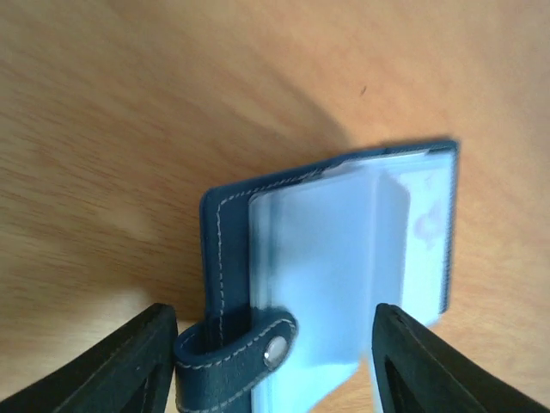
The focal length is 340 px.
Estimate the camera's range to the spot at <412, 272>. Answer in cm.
17.2
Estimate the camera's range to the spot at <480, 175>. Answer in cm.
20.7
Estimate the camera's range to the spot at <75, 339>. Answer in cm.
10.2
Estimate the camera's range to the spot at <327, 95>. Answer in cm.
13.4
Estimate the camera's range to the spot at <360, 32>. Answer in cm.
13.7
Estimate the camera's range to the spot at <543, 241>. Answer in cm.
27.9
